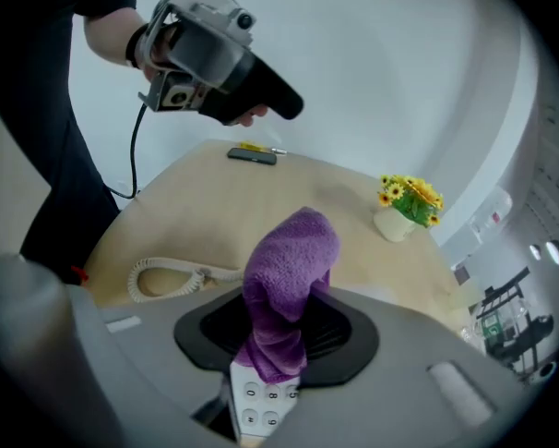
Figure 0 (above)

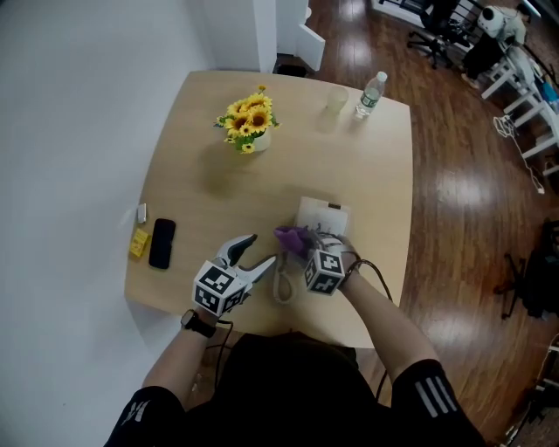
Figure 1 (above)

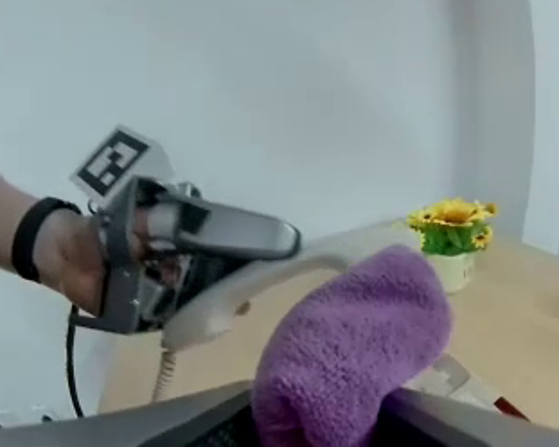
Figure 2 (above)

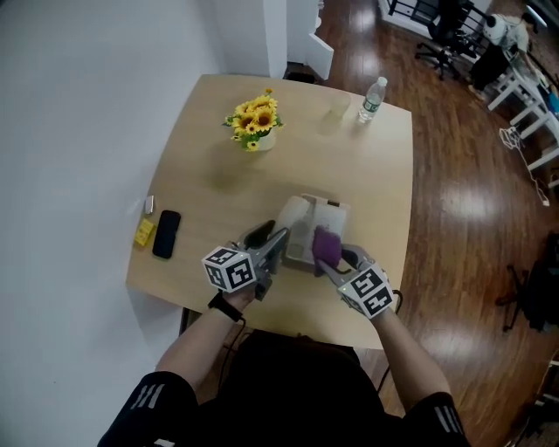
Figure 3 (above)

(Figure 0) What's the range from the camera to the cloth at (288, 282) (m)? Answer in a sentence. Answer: I'd say 0.076 meters.
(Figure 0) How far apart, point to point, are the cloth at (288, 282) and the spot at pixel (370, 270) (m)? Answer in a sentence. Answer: The distance is about 0.258 meters.
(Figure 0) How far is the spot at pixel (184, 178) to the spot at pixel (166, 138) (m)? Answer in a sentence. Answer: They're about 0.458 meters apart.
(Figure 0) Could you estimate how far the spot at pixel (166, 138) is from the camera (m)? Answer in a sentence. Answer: It's 0.490 meters away.
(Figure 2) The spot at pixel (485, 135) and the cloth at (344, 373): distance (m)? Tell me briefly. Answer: roughly 1.217 meters
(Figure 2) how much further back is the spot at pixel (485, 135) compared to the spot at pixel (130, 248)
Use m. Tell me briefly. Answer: 0.718 meters.
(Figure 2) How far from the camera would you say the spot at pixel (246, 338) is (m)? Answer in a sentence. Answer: It's about 0.448 meters away.
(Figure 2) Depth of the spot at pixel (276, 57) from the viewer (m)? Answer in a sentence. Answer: The camera is 0.695 meters from the spot at pixel (276, 57).
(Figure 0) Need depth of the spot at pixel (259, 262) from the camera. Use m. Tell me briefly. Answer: 0.084 meters, roughly.
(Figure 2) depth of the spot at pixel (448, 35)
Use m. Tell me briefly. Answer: 0.806 meters, roughly.
